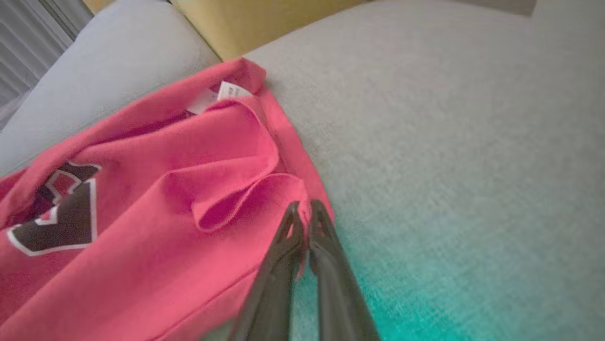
How much farther from the camera is the surface at (111, 55) than the surface at (239, 108)? Measure in inches. Answer in JSON.
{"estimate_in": 15.7}
closer to camera: the surface at (344, 160) or the surface at (444, 275)? Answer in JSON.
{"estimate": "surface at (444, 275)"}
Is the surface at (317, 192) nearer to the camera than the surface at (55, 103), or the other way round? Answer in JSON.
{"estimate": "surface at (317, 192)"}
What's the camera's distance to the surface at (325, 217)? Measure in inches. Answer in JSON.
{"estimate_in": 3.5}
How far is it from the surface at (317, 192) over to the surface at (444, 275)? Measure in inches. Answer in JSON.
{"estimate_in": 2.7}
